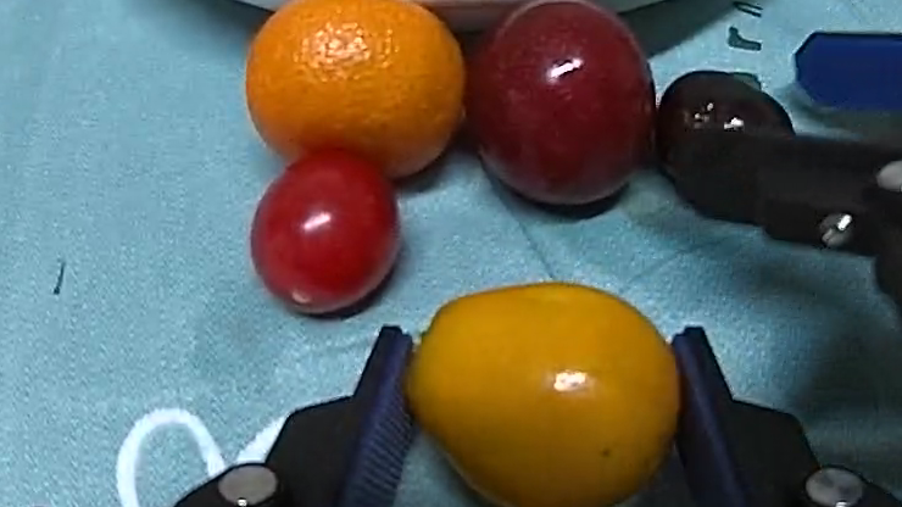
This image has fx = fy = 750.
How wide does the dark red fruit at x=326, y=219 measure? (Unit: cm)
3.0 cm
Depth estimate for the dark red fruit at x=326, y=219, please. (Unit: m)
0.128 m
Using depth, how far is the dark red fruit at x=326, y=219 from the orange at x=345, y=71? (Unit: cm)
2.8 cm
